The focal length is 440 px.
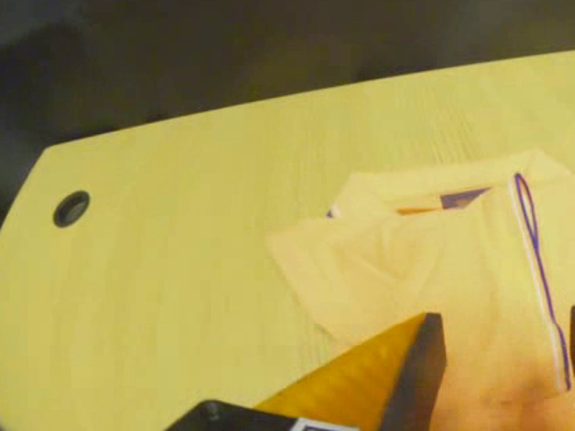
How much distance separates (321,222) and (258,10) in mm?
266

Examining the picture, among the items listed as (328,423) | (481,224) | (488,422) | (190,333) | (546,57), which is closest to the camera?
(328,423)

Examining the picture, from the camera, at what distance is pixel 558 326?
18.8 centimetres

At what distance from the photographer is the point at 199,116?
1.708 ft

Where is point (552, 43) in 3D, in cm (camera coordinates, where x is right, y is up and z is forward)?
(29.8, 22.9, 39.0)

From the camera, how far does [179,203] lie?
1.375 ft

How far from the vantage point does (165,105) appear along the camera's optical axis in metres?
0.520

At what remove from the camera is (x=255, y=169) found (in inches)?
16.42

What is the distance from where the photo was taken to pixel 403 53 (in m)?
0.432

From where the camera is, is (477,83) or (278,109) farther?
(278,109)

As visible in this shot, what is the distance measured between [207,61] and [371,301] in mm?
354

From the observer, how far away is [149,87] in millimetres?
502

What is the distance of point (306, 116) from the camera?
0.452 metres

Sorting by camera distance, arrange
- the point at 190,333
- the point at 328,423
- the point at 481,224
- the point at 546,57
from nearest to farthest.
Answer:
the point at 328,423
the point at 481,224
the point at 190,333
the point at 546,57

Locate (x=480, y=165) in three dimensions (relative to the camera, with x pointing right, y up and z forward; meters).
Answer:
(0.157, 0.045, 0.323)

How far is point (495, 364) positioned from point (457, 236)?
92 mm

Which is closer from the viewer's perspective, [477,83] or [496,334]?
[496,334]

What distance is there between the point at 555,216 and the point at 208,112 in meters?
0.418

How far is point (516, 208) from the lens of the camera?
231mm

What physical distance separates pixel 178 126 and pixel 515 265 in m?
0.429

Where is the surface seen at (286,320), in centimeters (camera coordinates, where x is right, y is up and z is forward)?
(-0.6, -7.9, 28.8)

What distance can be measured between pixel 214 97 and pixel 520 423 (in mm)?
472

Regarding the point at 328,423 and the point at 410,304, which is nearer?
the point at 328,423
